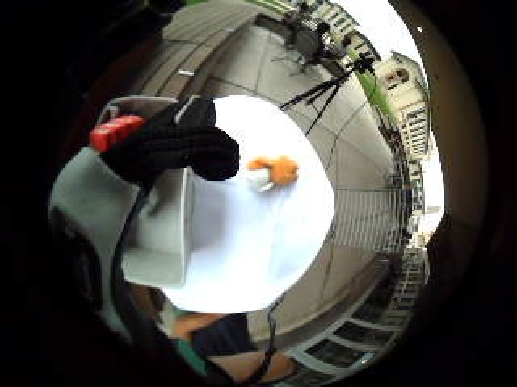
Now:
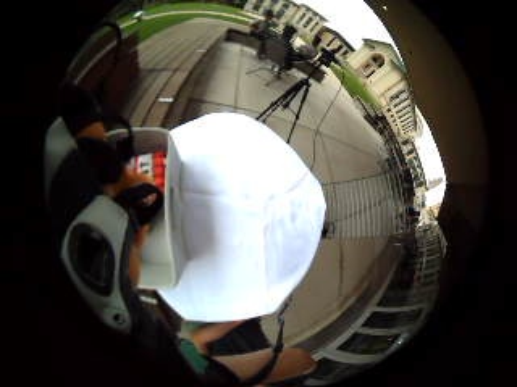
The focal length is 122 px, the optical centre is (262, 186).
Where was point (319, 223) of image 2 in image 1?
[325, 229]
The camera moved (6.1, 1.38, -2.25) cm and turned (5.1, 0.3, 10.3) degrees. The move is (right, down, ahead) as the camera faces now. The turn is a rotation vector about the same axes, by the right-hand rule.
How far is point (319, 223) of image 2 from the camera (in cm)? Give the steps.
Same point in image 1: (325, 229)
Lens distortion: too large to triangulate
Depth ≈ 52.7 cm
